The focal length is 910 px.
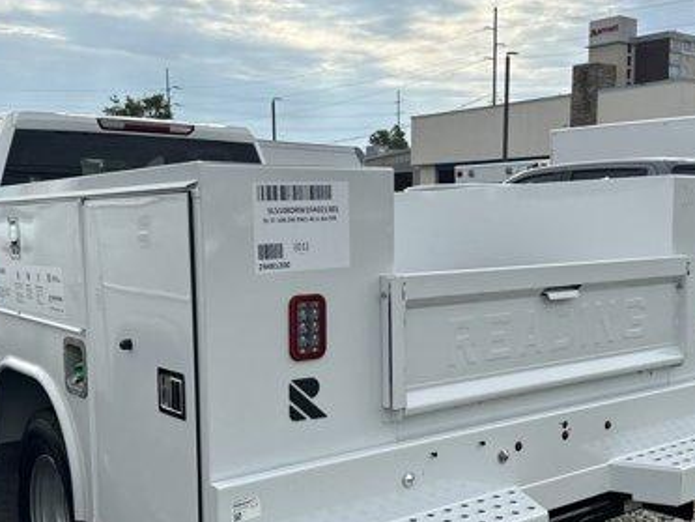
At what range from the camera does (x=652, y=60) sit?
56.7 meters

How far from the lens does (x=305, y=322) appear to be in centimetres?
263

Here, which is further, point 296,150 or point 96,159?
point 296,150

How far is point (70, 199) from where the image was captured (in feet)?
10.5

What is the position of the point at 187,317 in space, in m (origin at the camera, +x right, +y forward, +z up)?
(-0.44, 2.50, -0.15)

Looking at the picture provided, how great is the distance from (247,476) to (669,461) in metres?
1.72

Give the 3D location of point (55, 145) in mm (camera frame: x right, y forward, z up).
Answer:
(-1616, 5054, 638)

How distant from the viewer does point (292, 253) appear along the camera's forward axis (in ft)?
8.52

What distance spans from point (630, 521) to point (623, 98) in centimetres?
3585

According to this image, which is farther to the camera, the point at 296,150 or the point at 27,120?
the point at 296,150

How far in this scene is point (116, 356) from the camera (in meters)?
2.95

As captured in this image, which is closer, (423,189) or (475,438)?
(475,438)

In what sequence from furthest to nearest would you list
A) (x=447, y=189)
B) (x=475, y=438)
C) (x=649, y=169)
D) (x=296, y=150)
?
1. (x=296, y=150)
2. (x=649, y=169)
3. (x=447, y=189)
4. (x=475, y=438)

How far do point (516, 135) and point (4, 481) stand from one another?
4120 centimetres

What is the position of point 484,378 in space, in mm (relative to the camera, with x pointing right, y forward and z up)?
(461, 3060, -396)

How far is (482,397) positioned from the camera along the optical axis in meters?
3.00

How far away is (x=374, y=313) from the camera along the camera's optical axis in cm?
278

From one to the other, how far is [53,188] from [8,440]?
4.90 feet

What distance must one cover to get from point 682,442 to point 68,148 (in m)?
3.50

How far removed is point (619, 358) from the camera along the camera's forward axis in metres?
3.51

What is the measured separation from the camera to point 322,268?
266cm

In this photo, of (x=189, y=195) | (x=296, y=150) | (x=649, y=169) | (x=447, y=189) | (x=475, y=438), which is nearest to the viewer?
(x=189, y=195)

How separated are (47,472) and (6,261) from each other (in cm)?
93
